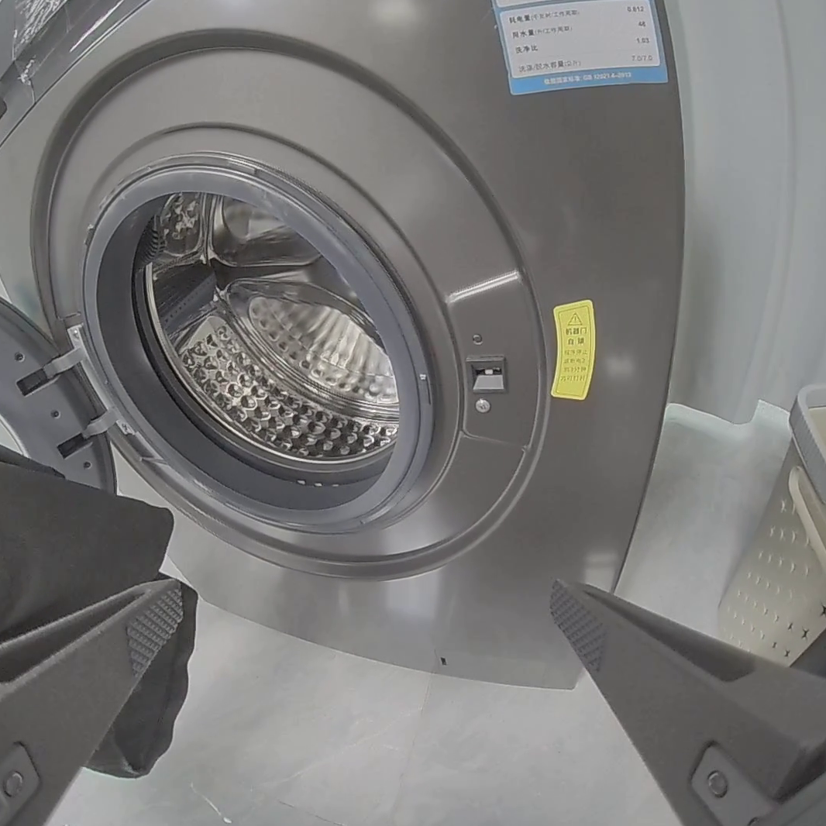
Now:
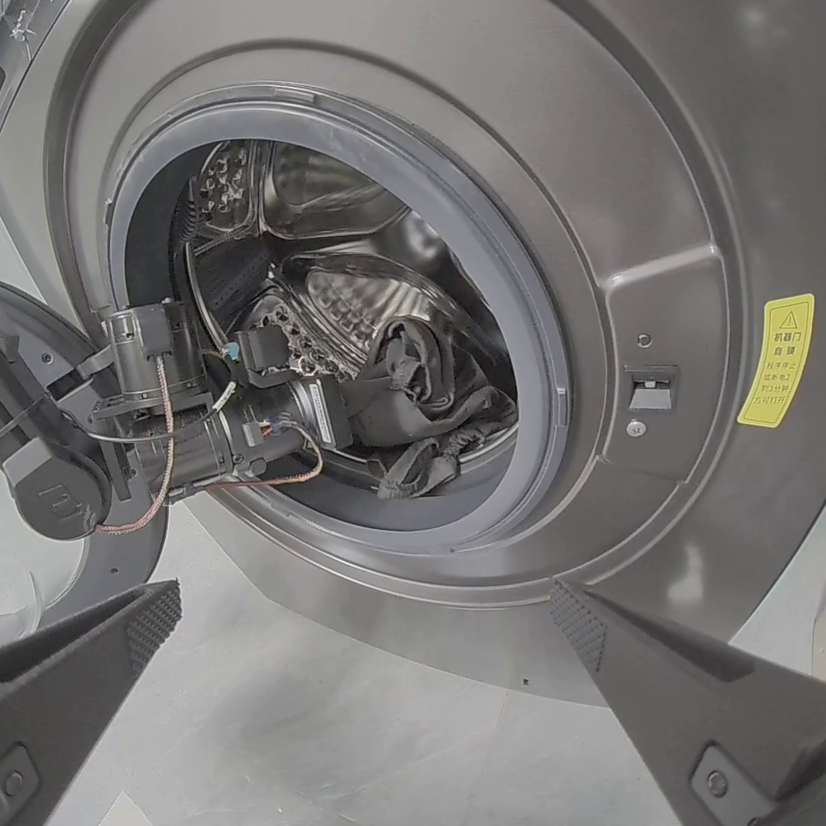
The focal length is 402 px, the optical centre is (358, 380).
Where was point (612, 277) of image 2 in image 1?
[451, 295]
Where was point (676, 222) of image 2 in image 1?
[491, 257]
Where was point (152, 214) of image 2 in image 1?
[122, 239]
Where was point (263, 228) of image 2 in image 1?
[211, 255]
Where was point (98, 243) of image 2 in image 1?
[75, 260]
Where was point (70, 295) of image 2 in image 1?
[41, 303]
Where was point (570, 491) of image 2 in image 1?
[445, 462]
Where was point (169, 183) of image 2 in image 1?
[139, 216]
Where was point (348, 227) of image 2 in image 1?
[284, 258]
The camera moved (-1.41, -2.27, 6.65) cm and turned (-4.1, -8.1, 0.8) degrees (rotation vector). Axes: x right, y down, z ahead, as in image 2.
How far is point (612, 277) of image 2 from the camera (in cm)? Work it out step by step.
In image 1: (451, 295)
Lens distortion: too large to triangulate
Depth ≈ 12.6 cm
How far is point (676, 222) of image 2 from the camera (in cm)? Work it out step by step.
In image 1: (491, 257)
Lens distortion: too large to triangulate
Depth ≈ 10.2 cm
